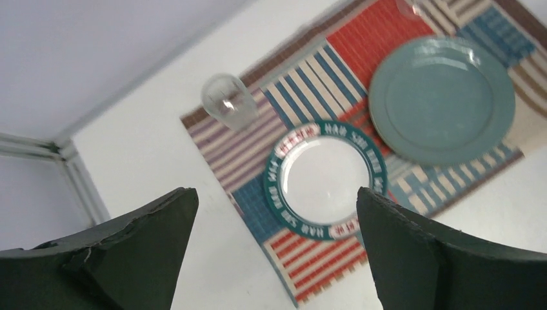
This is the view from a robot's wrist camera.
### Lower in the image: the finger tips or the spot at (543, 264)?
The spot at (543, 264)

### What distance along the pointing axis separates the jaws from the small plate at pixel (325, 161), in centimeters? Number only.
22

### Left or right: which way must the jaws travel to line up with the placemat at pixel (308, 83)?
right

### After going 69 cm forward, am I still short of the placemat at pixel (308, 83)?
No

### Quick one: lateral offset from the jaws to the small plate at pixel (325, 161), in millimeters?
right by 83

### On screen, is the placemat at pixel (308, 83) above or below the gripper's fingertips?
Above

